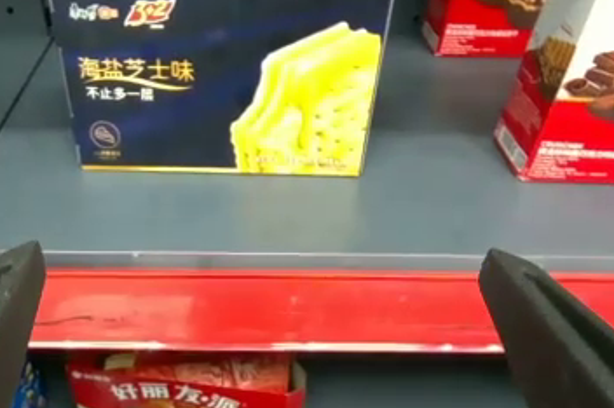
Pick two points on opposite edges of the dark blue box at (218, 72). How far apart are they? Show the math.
Physical span ≈ 16.2 cm
Opposite edges: (63, 72), (379, 72)
Apparent span = 379 - 63 = 316 px
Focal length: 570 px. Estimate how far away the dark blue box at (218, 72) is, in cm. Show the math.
Depth = focal length × physical span / apparent span = 570 × 16.2 / 316 = 29.2 cm
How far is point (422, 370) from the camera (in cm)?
69.5
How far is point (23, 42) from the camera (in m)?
0.47
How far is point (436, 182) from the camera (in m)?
0.33
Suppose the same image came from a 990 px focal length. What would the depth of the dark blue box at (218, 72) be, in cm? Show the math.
Depth = focal length × physical span / apparent span = 990 × 16.2 / 316 = 50.8 cm
